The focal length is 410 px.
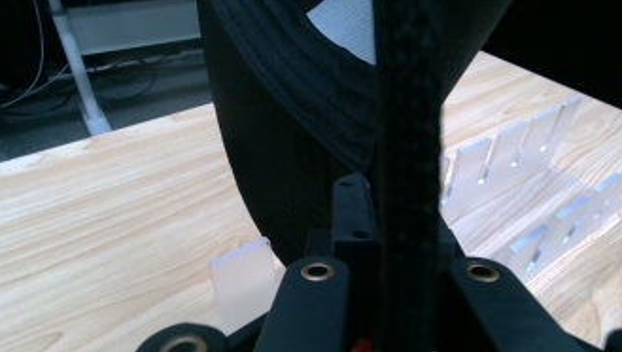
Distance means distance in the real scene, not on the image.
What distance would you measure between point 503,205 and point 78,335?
283 mm

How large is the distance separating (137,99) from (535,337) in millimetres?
1907

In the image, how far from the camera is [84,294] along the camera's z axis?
231 mm

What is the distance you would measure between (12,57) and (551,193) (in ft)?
6.040

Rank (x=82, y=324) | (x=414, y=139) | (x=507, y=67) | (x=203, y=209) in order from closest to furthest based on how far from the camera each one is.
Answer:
(x=414, y=139)
(x=82, y=324)
(x=203, y=209)
(x=507, y=67)

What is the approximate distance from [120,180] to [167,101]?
157.2 cm

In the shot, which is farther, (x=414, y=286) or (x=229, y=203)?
(x=229, y=203)

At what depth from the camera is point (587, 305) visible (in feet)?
0.755

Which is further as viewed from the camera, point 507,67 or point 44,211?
point 507,67

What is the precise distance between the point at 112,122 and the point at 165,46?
560 mm

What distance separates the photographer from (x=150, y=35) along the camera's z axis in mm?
1569

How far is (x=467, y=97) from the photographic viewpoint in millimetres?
427

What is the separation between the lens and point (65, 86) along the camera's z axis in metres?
1.810

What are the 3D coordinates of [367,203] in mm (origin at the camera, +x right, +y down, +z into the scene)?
(13, 6, 94)

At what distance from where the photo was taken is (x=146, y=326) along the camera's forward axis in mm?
217

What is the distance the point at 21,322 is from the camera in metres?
0.217

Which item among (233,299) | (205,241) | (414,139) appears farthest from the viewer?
(205,241)

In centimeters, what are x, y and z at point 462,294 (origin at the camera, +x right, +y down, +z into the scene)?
(2.5, 2.0, 6.6)

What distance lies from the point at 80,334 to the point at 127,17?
60.37 inches

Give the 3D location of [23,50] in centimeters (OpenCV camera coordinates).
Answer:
(-104.9, -46.0, 156.5)

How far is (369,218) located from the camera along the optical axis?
3.42 inches

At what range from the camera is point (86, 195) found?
294mm

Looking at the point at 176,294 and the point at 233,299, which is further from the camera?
the point at 176,294
